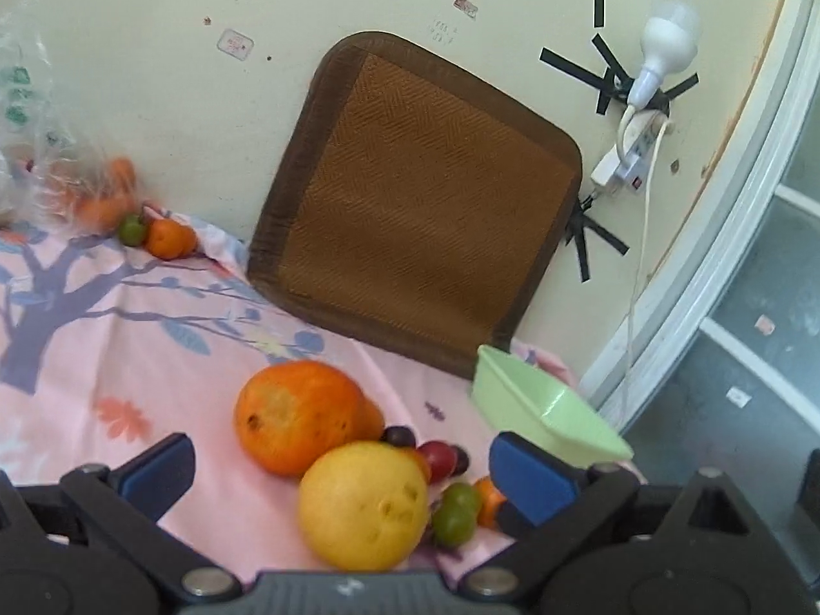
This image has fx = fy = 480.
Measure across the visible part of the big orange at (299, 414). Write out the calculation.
Actual size ≈ 7.0 cm
Endpoints: (240, 444), (359, 385)
Size in pixels = √((359 − 240)² + (444 − 385)²) = 133 px
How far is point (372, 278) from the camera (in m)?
0.56
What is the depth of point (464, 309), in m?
0.62
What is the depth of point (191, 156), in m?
0.46
